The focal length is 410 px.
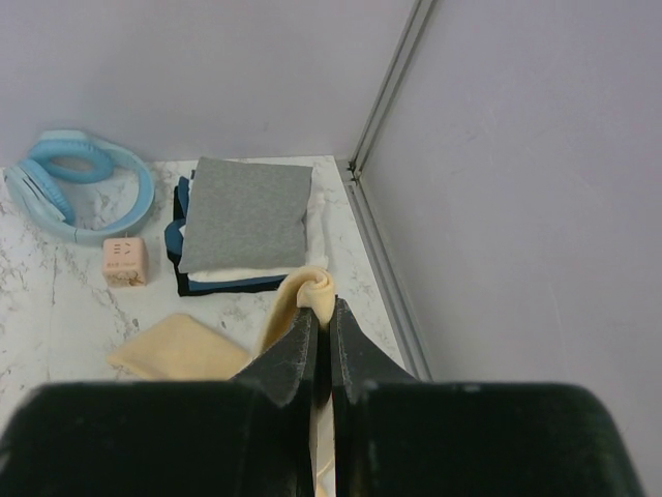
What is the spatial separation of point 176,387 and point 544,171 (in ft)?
1.671

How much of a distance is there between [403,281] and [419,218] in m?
0.136

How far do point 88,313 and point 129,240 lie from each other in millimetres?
122

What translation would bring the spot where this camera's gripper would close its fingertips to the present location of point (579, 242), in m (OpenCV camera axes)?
(0.270, -0.028, 0.281)

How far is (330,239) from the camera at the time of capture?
76.3 cm

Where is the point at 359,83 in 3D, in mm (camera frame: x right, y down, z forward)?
(55, -299, 727)

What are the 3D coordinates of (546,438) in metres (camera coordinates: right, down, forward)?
(0.017, 0.015, 0.031)

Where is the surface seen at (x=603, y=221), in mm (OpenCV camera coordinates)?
(276, -28, 402)

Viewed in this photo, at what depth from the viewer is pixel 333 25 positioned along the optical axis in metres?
0.616

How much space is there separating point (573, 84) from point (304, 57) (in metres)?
0.402

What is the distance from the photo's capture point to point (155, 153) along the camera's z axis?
2.446 feet

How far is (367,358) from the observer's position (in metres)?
0.090

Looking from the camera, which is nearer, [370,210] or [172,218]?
[172,218]

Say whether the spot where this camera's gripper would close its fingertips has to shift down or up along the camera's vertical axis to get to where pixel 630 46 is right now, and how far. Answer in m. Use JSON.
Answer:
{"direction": "up", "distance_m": 0.203}

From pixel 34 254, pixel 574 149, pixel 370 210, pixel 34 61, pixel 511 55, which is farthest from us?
pixel 370 210

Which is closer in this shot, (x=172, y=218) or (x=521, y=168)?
(x=521, y=168)

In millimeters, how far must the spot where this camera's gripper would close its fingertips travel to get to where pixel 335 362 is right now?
61

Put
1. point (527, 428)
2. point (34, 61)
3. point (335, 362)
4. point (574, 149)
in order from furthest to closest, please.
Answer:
point (34, 61) > point (574, 149) > point (335, 362) > point (527, 428)

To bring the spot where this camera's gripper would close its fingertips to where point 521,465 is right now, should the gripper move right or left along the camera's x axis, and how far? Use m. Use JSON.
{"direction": "right", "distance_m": 0.016}

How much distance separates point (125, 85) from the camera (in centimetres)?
61.3

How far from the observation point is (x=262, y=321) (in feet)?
2.132

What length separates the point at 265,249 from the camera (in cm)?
59.2

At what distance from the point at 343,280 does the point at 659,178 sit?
471 millimetres

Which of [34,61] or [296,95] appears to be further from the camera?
[296,95]

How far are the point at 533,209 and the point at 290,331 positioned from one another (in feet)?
1.502

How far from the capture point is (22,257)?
615mm

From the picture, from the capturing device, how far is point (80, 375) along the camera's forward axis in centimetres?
55.1
